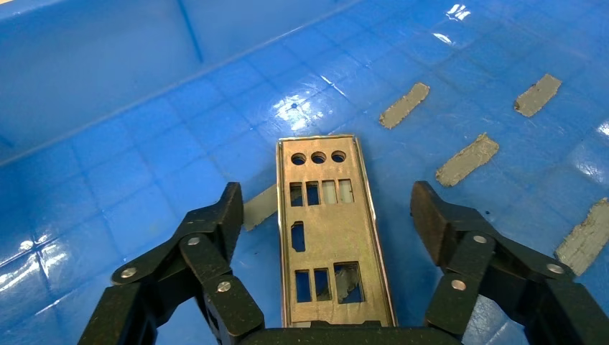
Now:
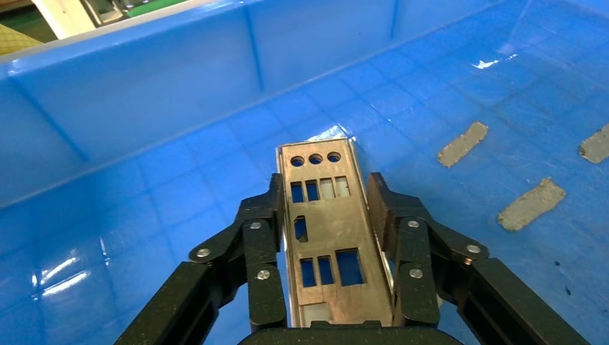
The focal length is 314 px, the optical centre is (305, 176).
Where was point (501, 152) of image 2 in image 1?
[441, 111]
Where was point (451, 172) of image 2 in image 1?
[392, 133]
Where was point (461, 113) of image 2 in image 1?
[404, 74]
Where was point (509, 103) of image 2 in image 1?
[451, 62]
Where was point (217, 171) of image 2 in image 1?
[155, 148]
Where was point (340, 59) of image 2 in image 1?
[282, 25]
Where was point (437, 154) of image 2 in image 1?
[379, 117]
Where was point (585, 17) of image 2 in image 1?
out of view
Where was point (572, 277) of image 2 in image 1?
[500, 224]
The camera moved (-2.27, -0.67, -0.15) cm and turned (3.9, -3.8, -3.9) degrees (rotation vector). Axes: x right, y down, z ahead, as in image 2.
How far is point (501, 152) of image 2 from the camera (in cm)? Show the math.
Match in image 1: (441, 111)
Lens distortion: small
Without the rotation = (441, 111) rotated by (-3.9, 3.8, 3.9) degrees = (468, 142)
Parallax in x = 468 − 501 = -33 px
Pixels from centre = 468 − 305 = 163 px
Depth = (focal length × move right − pixels from centre × move ahead) ÷ parallax = (314 × (-2.27) − 163 × (-0.15)) ÷ (-33) = (-712.78 − (-24.45)) ÷ (-33) = -688.33 ÷ (-33) = 20.9 cm
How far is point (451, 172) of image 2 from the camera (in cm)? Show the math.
Match in image 1: (392, 133)
Lens distortion: small
Without the rotation = (392, 133) rotated by (-3.9, 3.8, 3.9) degrees = (416, 161)
Parallax in x = 416 − 451 = -35 px
Pixels from centre = 416 − 305 = 111 px
Depth = (focal length × move right − pixels from centre × move ahead) ÷ parallax = (314 × (-2.27) − 111 × (-0.15)) ÷ (-35) = (-712.78 − (-16.65)) ÷ (-35) = -696.13 ÷ (-35) = 19.9 cm
